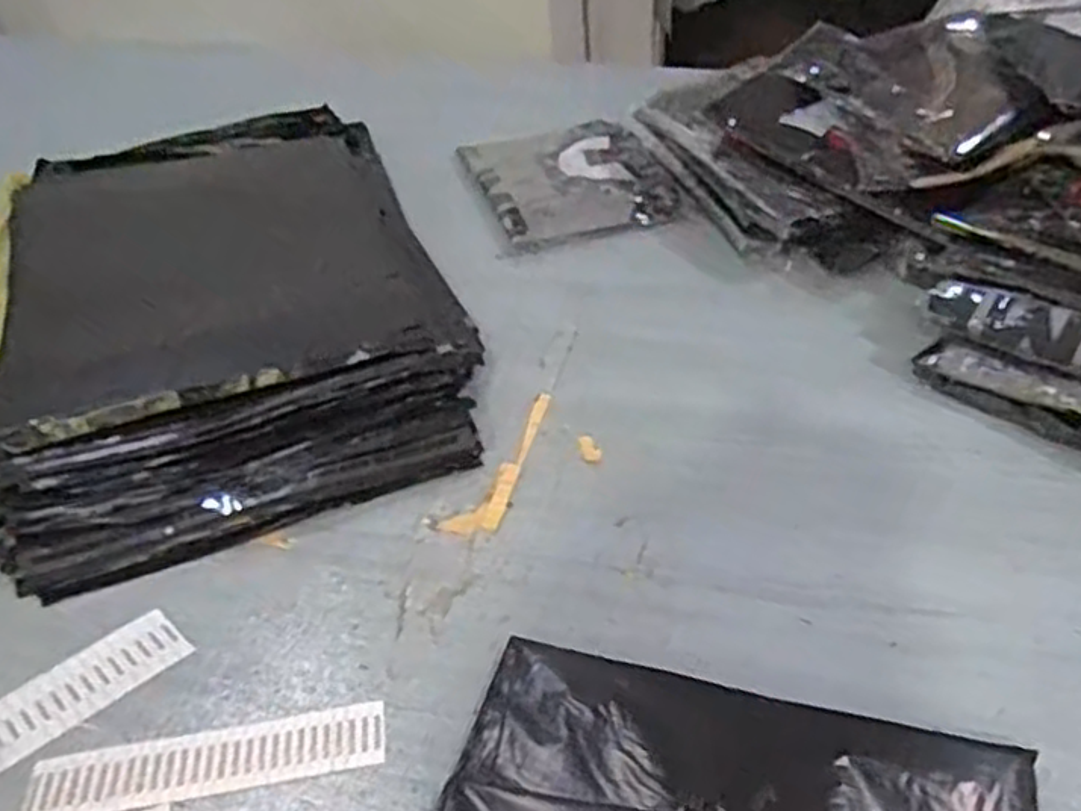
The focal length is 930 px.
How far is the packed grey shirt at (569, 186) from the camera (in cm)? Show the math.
Edge pixels: (485, 200), (663, 166)
Real size ≈ 18.2 cm
Apparent size = √((663 - 485)² + (200 - 166)²) = 181 px
Depth = focal length · real size / apparent size = 930 · 18.2 / 181 = 93.5 cm
